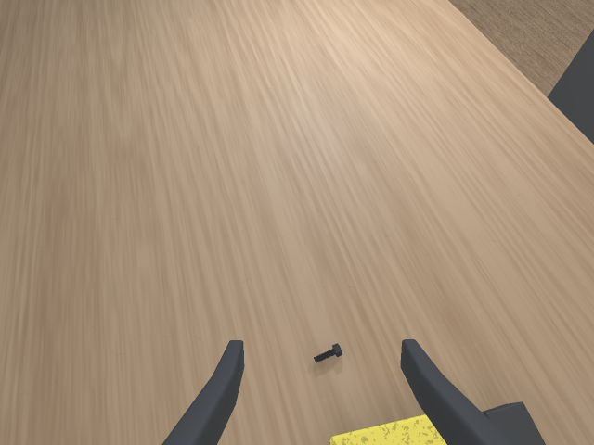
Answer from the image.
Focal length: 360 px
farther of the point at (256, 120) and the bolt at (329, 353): the point at (256, 120)
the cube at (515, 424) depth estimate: 26cm
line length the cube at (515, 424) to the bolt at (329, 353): 14cm
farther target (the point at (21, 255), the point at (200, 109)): the point at (200, 109)
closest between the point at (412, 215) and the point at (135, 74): the point at (412, 215)
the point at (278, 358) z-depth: 32cm
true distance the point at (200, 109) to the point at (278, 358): 34cm
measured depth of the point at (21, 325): 34cm
